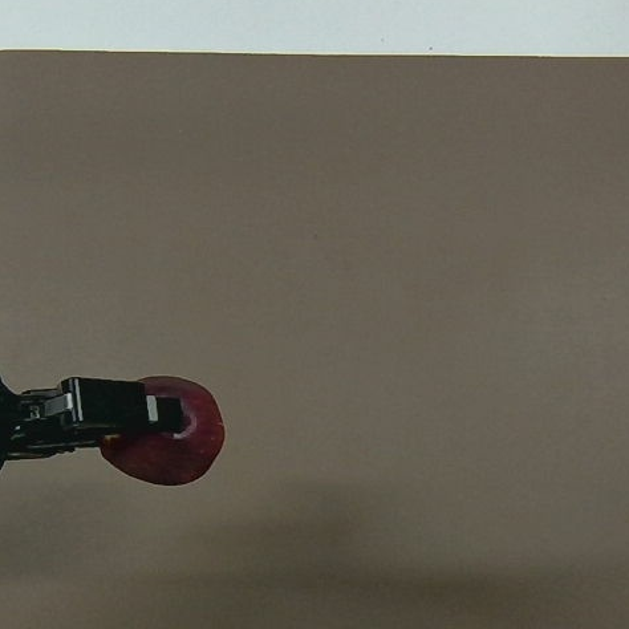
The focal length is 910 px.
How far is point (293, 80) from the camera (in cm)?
92.7
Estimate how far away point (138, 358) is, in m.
0.89
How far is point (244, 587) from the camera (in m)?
0.86
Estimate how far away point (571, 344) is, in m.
0.90
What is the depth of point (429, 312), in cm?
89.5
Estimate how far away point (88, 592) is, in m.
0.85
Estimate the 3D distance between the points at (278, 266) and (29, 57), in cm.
33.4
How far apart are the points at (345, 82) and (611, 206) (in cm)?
29.7
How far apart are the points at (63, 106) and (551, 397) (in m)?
0.57
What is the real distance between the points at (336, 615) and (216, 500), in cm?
15.6
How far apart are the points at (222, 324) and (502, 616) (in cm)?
38.8
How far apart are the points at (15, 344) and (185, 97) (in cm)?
30.3
